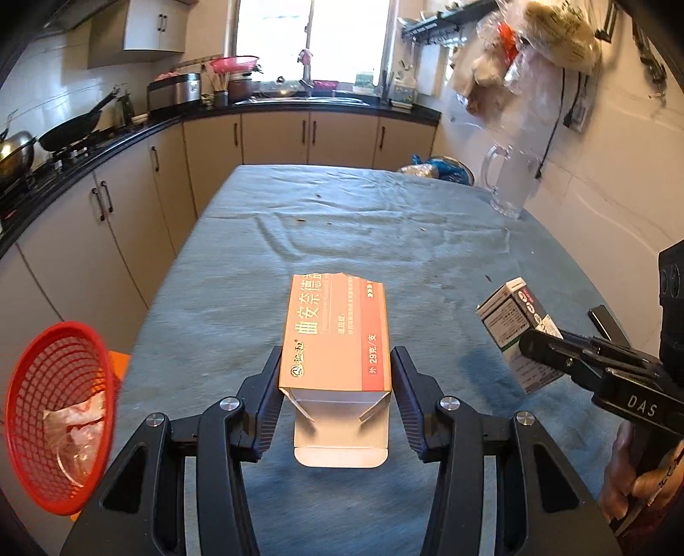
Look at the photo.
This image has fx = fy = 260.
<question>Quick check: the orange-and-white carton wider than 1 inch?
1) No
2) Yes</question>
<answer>2</answer>
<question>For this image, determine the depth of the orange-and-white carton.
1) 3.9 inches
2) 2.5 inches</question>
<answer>1</answer>
